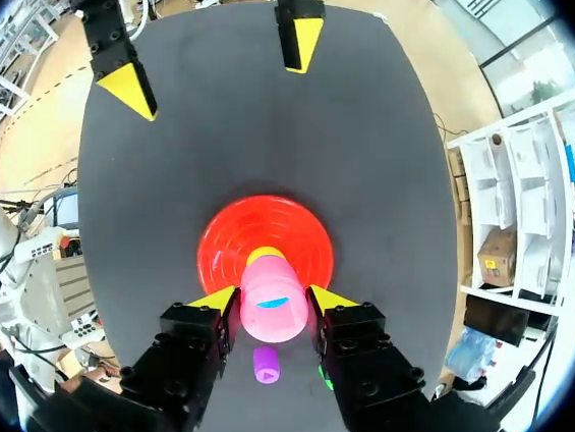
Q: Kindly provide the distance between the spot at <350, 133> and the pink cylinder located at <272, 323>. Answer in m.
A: 0.285 m
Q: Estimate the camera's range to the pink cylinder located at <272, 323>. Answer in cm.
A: 9.6 cm
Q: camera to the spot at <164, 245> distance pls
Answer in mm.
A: 253 mm
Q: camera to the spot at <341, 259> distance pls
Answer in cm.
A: 29.2 cm
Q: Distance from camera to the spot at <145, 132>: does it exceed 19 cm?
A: yes
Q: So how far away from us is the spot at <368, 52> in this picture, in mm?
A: 308 mm
